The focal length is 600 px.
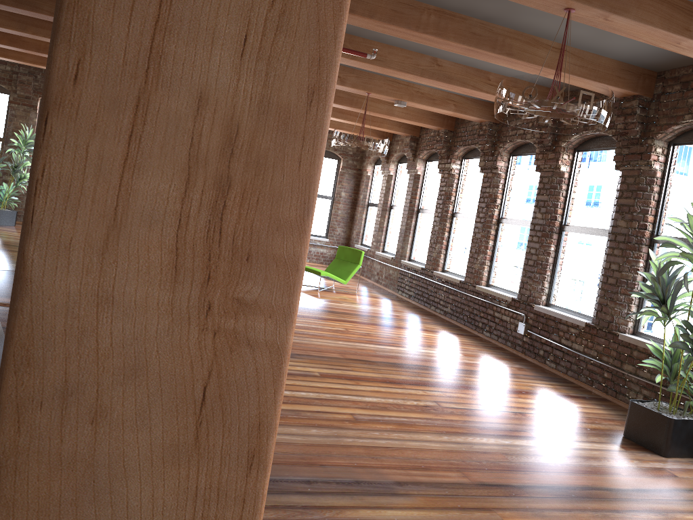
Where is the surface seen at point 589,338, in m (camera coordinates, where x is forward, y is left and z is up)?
(6.55, -2.65, -1.16)

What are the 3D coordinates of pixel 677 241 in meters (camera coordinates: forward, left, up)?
(4.68, -2.58, -0.07)

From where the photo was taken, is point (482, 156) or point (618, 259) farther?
point (482, 156)

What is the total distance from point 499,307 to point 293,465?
5.50m

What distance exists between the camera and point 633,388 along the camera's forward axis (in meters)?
5.88

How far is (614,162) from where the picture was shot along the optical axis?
6.86 m

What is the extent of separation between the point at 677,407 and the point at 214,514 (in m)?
5.13

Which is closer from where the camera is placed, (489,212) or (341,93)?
(489,212)

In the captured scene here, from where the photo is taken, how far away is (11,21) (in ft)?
27.1

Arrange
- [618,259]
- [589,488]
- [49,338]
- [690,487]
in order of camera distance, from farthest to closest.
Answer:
[618,259] → [690,487] → [589,488] → [49,338]

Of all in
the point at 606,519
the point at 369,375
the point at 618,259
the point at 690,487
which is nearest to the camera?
the point at 606,519

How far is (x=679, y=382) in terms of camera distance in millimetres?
4928

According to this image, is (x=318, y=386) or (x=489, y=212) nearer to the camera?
(x=318, y=386)

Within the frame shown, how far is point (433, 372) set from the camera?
238 inches

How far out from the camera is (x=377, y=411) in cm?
452

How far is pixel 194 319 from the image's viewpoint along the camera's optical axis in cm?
64

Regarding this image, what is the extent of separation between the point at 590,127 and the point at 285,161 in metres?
4.30

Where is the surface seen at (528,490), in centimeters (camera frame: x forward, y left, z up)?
(355, -108, -153)

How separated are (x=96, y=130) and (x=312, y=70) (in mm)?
233

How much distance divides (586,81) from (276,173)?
375 centimetres

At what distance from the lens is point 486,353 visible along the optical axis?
7.43 metres

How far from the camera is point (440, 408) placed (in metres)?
4.86

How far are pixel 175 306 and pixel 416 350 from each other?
649cm
